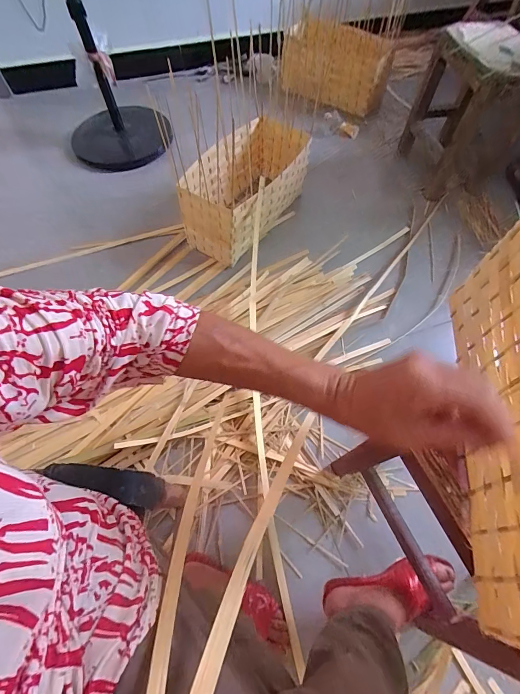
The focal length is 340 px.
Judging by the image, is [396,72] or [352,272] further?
[396,72]

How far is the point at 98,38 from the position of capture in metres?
1.531

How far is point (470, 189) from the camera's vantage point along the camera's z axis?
3.877 ft

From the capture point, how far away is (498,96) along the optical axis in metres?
0.940

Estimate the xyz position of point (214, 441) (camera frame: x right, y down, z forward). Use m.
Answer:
(-0.104, 0.217, 0.773)

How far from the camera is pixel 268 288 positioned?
3.187ft

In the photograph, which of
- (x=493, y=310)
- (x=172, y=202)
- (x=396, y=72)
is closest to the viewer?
(x=493, y=310)

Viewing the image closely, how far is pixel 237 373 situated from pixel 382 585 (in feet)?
1.648

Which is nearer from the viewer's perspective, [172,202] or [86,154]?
[172,202]

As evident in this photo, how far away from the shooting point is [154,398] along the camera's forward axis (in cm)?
79.6

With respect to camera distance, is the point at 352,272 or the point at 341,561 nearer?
the point at 341,561

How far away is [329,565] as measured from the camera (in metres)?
0.677

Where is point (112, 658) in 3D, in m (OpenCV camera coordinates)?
(-0.115, 0.243, 0.263)

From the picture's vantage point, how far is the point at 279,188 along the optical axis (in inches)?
38.92

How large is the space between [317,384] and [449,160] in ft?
3.933

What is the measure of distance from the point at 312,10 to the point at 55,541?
1.837m

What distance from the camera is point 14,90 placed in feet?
5.672

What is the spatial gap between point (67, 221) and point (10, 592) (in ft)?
4.656

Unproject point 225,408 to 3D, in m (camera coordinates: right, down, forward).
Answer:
(-0.083, 0.148, 0.809)

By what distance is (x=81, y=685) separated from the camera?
25.2cm

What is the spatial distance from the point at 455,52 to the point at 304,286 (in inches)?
30.27

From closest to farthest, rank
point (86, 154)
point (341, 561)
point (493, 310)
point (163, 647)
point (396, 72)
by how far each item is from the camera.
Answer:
point (163, 647)
point (493, 310)
point (341, 561)
point (86, 154)
point (396, 72)

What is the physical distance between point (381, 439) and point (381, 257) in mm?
930
